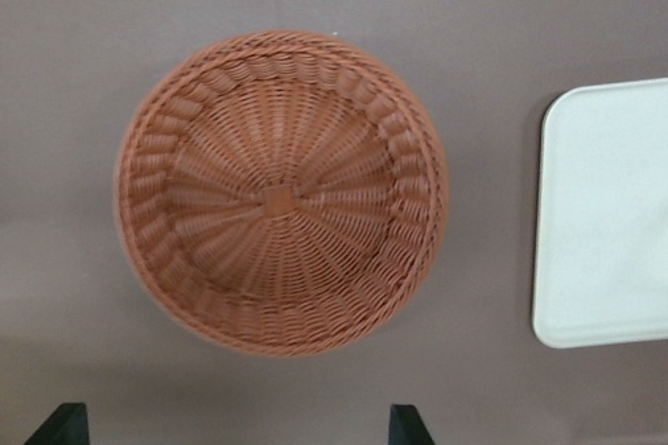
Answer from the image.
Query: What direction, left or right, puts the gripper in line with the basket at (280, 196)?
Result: Right.
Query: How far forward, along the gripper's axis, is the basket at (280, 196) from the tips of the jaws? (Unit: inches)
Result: 13.4 inches.
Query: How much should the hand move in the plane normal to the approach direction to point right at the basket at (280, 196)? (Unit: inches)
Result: 0.5 inches to the right / 1.8 inches up.
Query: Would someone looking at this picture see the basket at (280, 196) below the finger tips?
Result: No.
